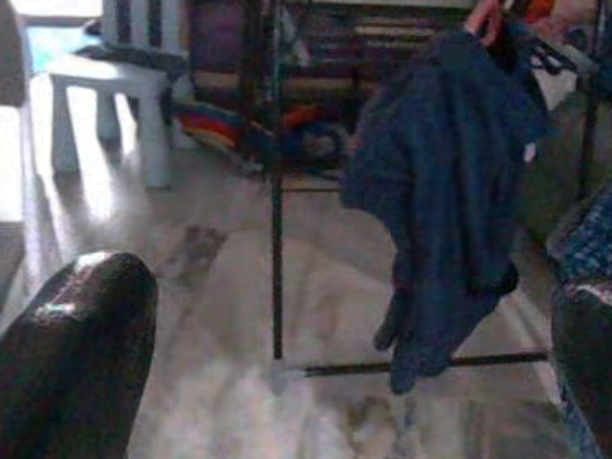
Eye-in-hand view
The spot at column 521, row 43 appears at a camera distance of 55.7cm.
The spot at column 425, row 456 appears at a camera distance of 107.6cm.
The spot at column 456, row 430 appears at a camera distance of 112.7cm.
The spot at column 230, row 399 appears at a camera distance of 115.1cm.
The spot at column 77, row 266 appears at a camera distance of 9.0cm.
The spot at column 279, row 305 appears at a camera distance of 113.3cm.
